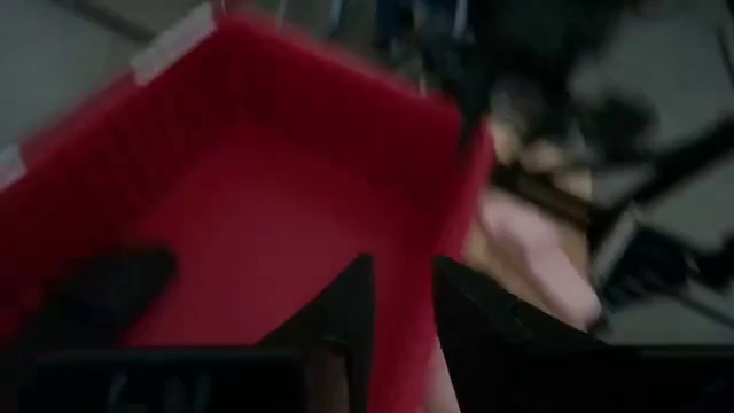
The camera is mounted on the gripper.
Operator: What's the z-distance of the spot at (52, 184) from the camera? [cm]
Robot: 37.6 cm
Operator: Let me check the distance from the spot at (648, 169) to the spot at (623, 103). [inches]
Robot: 16.3 in
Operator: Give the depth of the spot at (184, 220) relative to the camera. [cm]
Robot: 55.2 cm
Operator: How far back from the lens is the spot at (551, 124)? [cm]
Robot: 30.4 cm
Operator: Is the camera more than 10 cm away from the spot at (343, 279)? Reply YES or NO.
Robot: NO
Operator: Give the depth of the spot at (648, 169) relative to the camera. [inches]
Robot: 23.4 in
